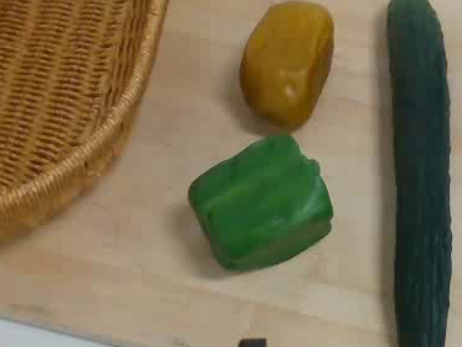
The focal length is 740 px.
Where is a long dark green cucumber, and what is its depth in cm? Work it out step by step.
Position in the image: (415, 43)
Endpoints: (397, 221), (450, 219)
Size in pixels = √((450 − 397)² + (221 − 219)²) = 53 px
True size ≈ 3.3 cm
Distance = focal length × true size ÷ size in pixels = 740 × 3.3 ÷ 53 = 46.1 cm
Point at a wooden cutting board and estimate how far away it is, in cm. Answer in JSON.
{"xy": [121, 271], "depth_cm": 46.2}
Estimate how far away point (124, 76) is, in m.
0.519
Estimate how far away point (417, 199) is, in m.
0.466
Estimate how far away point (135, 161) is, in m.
0.495
